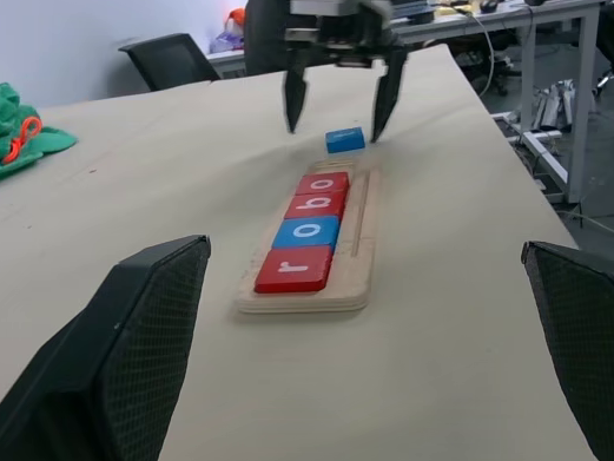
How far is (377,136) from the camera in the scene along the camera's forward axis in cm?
37.3

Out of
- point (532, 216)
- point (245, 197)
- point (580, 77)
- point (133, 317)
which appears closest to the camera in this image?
point (133, 317)

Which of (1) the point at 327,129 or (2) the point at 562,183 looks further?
(2) the point at 562,183

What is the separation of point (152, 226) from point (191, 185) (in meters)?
0.065

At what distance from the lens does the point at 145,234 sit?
11.73 inches

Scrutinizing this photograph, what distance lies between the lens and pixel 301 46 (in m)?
0.337

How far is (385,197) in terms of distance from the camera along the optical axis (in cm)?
28.2

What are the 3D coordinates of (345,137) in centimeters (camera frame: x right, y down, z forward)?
(3.1, -7.4, 36.7)

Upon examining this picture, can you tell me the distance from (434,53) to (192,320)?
26.40 inches

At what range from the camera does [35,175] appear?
46.5cm

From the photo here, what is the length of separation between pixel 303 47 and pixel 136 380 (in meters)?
0.314

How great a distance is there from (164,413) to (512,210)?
0.214m

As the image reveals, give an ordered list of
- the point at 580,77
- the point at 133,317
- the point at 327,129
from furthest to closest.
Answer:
the point at 580,77 → the point at 327,129 → the point at 133,317

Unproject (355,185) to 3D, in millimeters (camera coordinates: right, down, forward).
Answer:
(31, -28, 291)

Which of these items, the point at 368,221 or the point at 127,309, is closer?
the point at 127,309

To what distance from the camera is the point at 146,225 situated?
12.15 inches

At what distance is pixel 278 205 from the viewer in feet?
0.985

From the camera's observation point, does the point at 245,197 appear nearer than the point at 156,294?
No

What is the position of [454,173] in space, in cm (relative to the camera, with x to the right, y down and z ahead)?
(9.5, -3.7, 29.4)

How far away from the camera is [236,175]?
0.361m

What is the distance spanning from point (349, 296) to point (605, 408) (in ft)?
0.412

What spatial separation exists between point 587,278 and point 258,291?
0.493ft

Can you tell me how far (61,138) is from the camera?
1.771 ft
